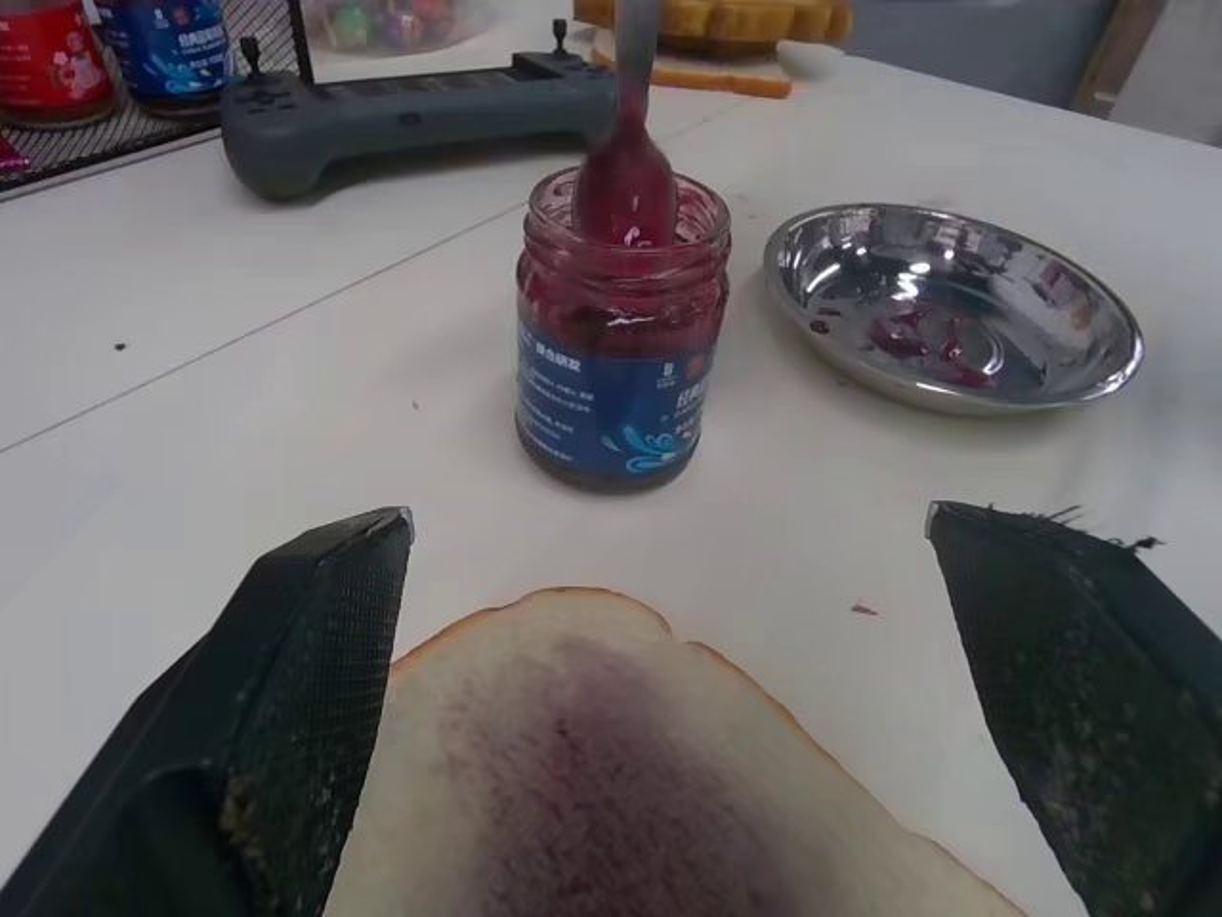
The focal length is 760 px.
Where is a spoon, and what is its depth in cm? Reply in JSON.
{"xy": [623, 157], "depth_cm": 17.4}
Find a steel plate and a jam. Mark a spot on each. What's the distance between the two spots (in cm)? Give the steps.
Steel plate: pixel (953, 304), depth ≈ 32.6 cm
Jam: pixel (615, 289), depth ≈ 18.1 cm
Offset across the image ≈ 15.0 cm
Depth offset = 32.6 - 18.1 = 14.5 cm
Distance = √(offset across the image² + depth offset²) = √(15.0² + 14.5²) = 20.9 cm
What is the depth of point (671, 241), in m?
0.187
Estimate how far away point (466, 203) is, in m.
0.370
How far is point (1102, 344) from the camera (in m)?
0.286
